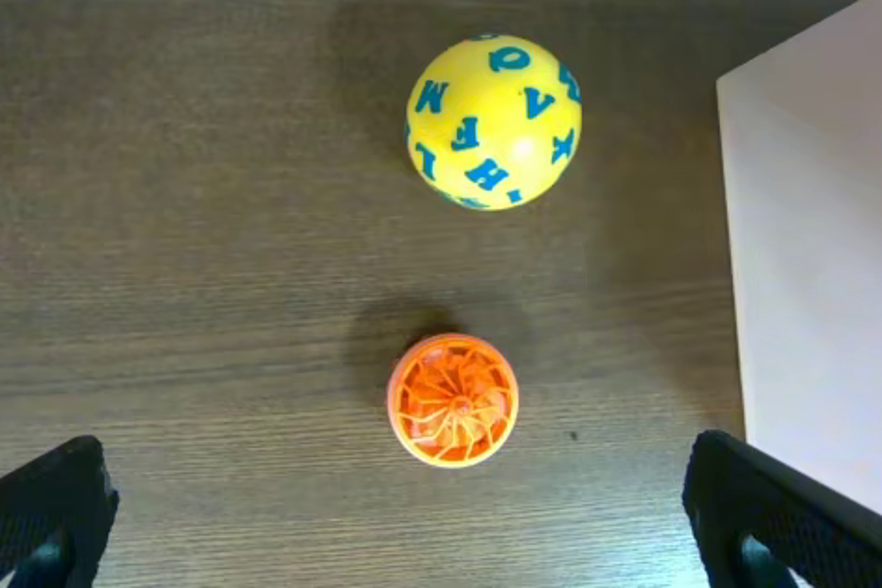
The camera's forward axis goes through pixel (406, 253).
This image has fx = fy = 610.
If the gripper had to move its fingertip point to the yellow letter ball, what x, y, z displacement in inches along the camera axes (x right, y down, z forward) would that be?
(1.3, -3.4, 4.3)
Find the displacement vector from the gripper fingertips to the orange disc, in inches, with components along the camera axes, x right, y down, z forward.
(0.8, 0.7, 5.4)
